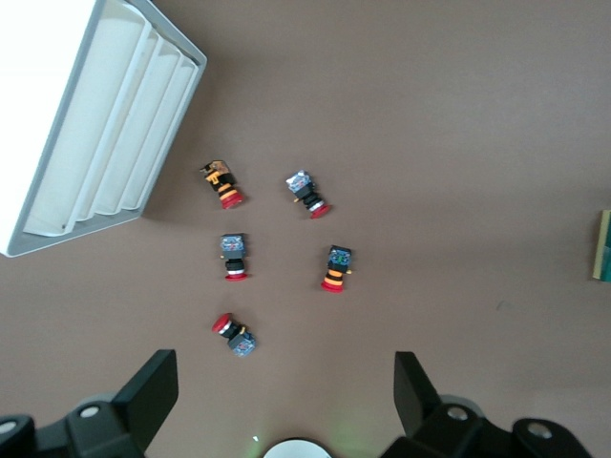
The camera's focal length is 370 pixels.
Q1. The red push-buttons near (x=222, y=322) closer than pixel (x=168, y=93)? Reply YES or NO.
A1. NO

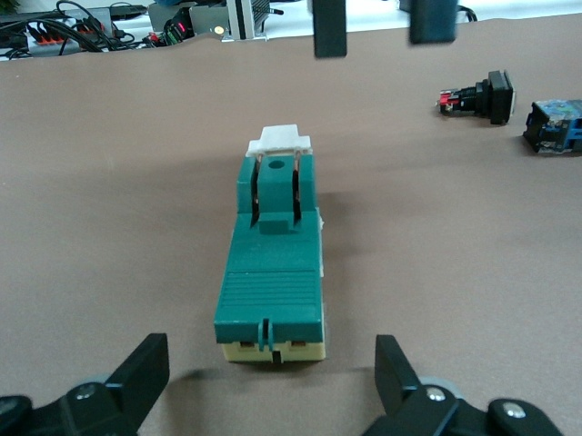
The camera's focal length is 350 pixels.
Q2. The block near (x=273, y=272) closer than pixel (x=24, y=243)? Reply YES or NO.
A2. YES

